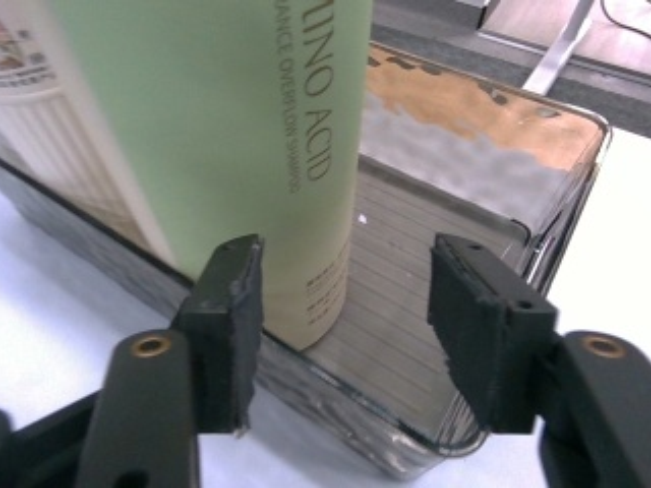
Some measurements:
The point at (436, 149) farther than the point at (515, 338) by?
Answer:
0.171 metres.
Depth estimate for the point at (271, 159), please.
Answer:
0.107 metres.
Checking: how far is the point at (436, 149) from the point at (428, 118)?
Answer:
0.019 metres.
